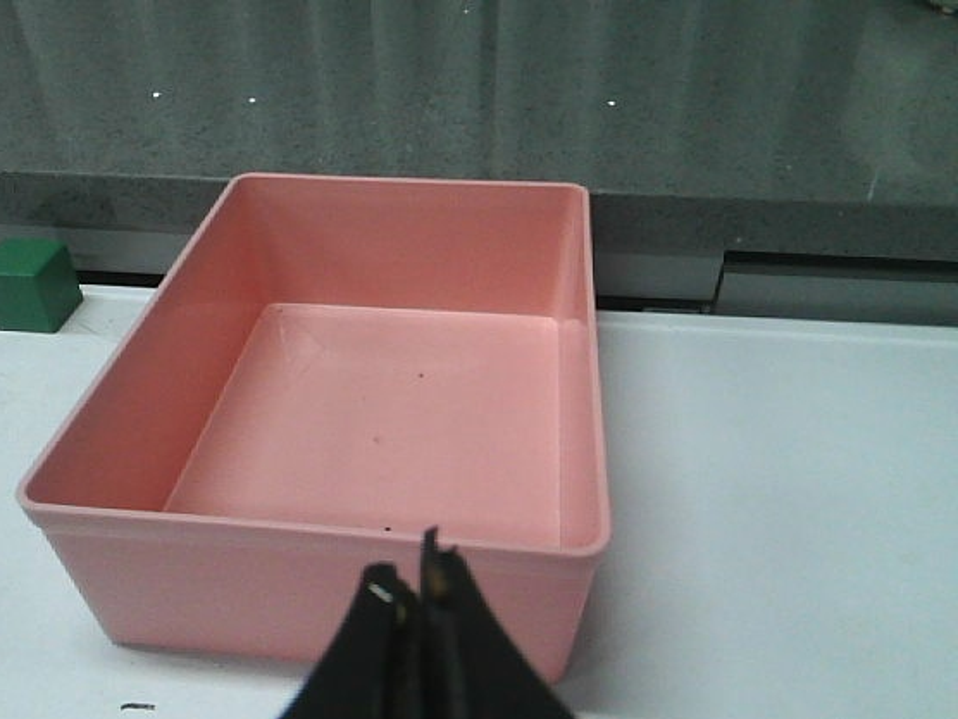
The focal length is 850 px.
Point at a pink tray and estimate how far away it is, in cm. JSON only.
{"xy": [323, 585], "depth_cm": 35.3}
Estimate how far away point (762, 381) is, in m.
0.553
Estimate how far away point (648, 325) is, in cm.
60.4
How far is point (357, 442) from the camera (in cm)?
51.5
